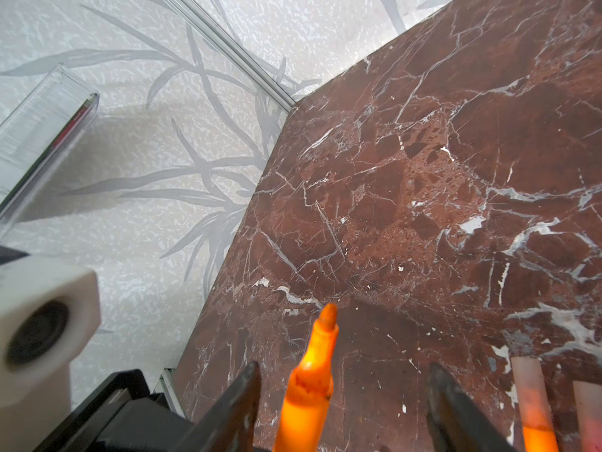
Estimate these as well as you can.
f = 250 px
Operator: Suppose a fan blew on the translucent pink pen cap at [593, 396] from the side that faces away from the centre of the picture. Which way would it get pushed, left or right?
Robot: left
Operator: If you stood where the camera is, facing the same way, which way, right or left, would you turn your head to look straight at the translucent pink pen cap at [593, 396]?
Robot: right
